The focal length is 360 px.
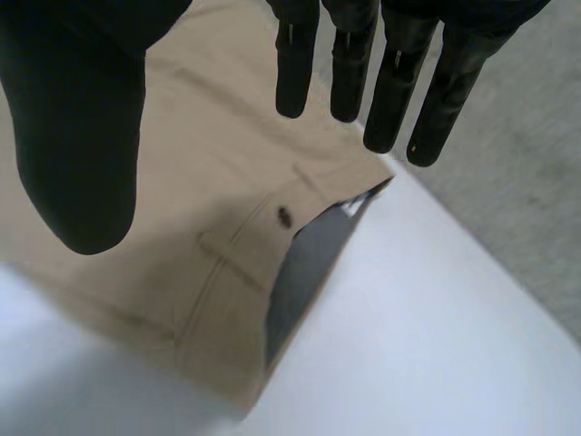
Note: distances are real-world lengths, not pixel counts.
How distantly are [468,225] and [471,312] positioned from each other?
9.70 inches

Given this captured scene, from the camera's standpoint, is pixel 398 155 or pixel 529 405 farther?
pixel 398 155

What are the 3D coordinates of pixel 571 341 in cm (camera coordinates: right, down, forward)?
(45.1, 20.0, 56.2)

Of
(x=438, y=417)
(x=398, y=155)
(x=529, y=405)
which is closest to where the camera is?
(x=438, y=417)

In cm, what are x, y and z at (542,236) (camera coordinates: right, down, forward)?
(40.4, 3.4, 56.1)

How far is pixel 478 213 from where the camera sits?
60.4 centimetres

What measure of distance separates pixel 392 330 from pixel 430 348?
47 millimetres

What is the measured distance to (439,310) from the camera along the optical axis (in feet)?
1.22

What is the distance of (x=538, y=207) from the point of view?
0.55 metres

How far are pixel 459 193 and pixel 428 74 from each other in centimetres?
20.8

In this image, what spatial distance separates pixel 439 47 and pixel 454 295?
1.319 feet

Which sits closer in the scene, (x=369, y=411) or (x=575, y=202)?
(x=369, y=411)

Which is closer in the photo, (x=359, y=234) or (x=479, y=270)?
(x=359, y=234)

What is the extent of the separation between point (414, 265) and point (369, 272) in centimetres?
9.2

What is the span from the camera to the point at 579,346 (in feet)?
1.86

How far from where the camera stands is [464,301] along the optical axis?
424 millimetres

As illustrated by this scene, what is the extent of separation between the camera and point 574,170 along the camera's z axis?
519 mm

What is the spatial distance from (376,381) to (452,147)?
0.47 meters

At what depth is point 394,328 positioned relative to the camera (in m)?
0.31

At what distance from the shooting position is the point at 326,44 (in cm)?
67.9

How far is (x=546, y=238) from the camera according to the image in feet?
1.83

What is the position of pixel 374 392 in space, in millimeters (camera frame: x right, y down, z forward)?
(61, 124, 248)

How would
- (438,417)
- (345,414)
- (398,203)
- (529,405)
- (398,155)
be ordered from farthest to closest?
(398,155) → (398,203) → (529,405) → (438,417) → (345,414)
